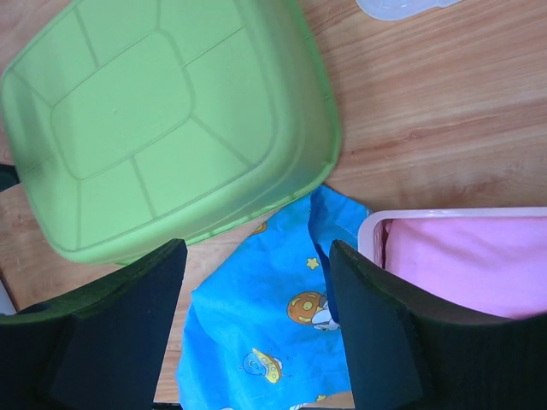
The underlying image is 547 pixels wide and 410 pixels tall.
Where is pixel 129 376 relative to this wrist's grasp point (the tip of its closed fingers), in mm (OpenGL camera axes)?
(-33, -28, 58)

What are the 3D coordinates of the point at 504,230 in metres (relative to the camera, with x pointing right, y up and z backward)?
(0.164, -0.019, -0.231)

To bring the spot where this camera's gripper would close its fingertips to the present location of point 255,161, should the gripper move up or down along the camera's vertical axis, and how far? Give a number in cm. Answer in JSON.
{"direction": "up", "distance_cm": 5.2}

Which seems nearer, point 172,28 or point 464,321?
point 464,321

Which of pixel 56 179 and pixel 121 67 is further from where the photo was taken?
pixel 56 179

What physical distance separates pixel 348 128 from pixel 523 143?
0.141 m

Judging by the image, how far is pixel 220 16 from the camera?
258mm

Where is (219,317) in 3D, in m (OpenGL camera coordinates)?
(-0.052, -0.115, -0.334)

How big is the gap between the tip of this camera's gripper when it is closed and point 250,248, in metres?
0.175

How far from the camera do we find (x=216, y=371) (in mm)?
368

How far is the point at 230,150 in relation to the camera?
26.7 cm

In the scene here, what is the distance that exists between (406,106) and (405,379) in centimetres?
27.2

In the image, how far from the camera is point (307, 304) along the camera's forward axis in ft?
0.932

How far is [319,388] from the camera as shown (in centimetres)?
33.9

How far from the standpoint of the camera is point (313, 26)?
12.34 inches

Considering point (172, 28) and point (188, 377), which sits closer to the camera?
point (172, 28)

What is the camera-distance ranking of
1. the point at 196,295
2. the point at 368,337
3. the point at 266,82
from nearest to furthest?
the point at 368,337 → the point at 266,82 → the point at 196,295

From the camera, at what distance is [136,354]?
0.312ft

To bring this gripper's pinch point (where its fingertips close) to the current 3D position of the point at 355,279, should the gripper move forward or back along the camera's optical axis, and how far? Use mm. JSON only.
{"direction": "back", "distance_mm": 45}

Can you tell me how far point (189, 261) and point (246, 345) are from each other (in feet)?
0.385

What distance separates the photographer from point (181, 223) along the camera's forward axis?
11.85 inches

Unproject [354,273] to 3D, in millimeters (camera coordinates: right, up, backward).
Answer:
(27, -23, -106)

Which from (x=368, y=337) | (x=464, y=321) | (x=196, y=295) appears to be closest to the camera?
(x=464, y=321)

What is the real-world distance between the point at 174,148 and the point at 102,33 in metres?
0.129

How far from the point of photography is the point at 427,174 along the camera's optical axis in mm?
293

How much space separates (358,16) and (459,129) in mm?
135

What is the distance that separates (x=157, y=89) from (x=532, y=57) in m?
0.304
